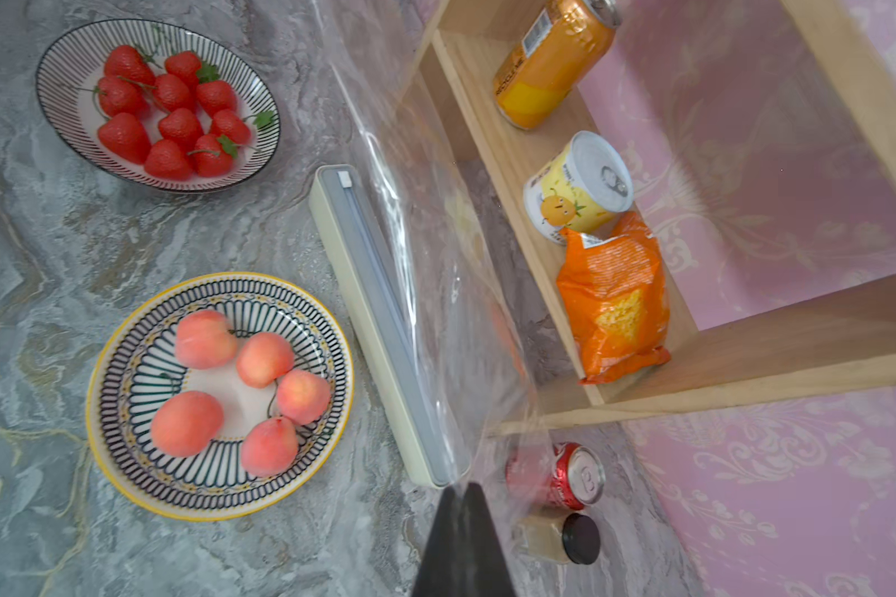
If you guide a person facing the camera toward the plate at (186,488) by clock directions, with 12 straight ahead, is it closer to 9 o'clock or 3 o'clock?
3 o'clock

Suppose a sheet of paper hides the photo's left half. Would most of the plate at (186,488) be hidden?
Yes

